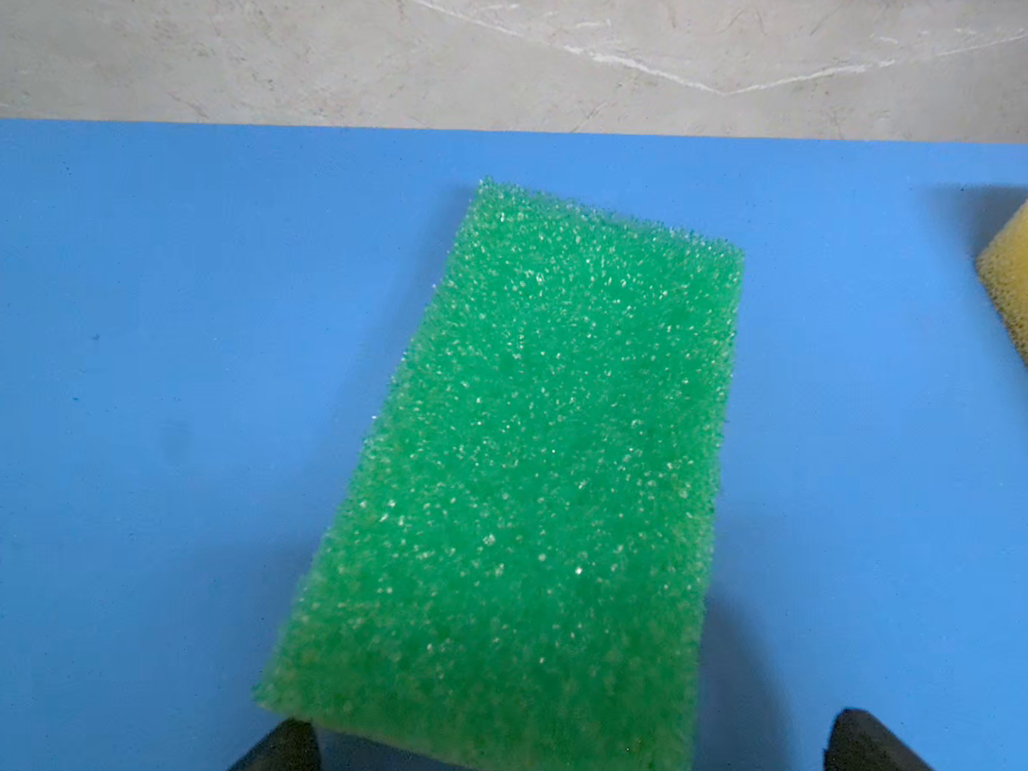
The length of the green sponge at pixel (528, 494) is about 121mm.
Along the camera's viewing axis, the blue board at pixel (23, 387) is 124mm out.
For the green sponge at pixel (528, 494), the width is 71mm.
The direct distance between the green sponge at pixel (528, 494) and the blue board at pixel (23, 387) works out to 114mm.
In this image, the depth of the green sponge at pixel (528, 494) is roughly 108mm.
